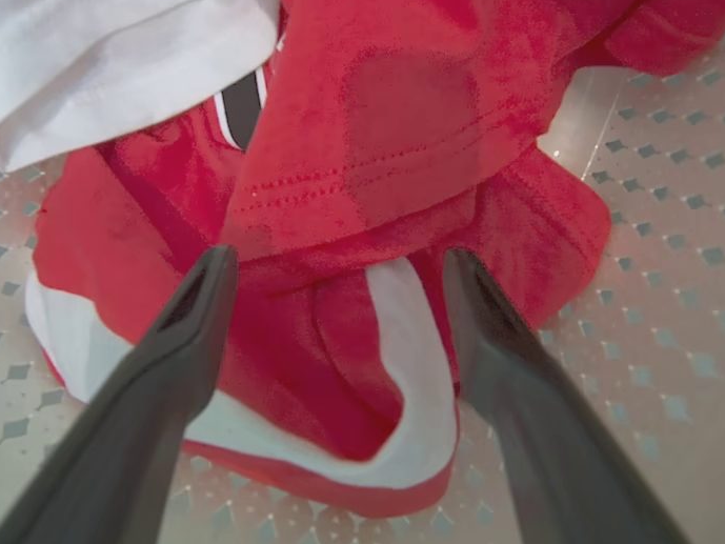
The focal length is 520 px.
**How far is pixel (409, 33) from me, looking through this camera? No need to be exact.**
Its depth is about 13 centimetres.

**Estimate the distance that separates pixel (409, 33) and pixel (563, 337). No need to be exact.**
My estimate is 12 centimetres.

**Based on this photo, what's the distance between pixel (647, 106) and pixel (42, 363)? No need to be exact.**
That's roughly 22 centimetres.

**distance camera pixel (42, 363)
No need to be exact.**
Approximately 15 centimetres.

